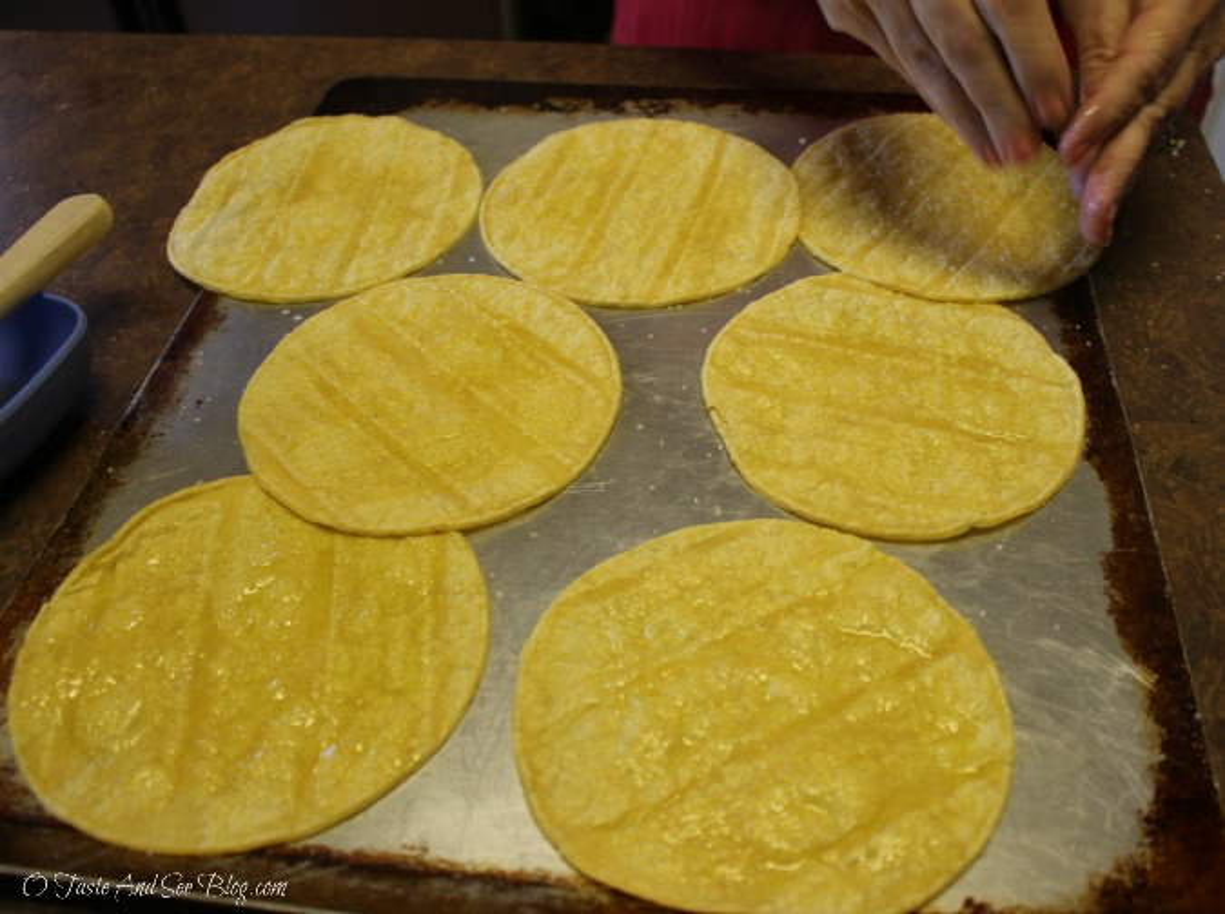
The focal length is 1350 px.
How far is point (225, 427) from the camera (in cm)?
47.0
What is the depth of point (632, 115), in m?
0.588
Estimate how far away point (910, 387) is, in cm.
46.2
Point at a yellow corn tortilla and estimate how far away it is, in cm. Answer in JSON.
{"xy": [242, 673], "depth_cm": 40.2}
